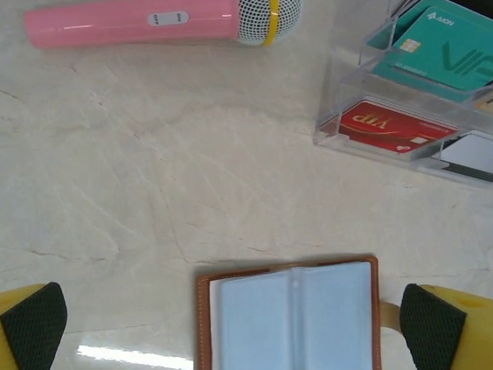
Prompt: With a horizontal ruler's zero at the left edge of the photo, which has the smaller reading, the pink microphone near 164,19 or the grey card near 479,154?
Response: The pink microphone.

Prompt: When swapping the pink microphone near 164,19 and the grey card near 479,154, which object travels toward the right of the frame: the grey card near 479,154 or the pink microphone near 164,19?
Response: The pink microphone.

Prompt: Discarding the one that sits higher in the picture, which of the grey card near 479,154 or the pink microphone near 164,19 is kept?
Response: The grey card.

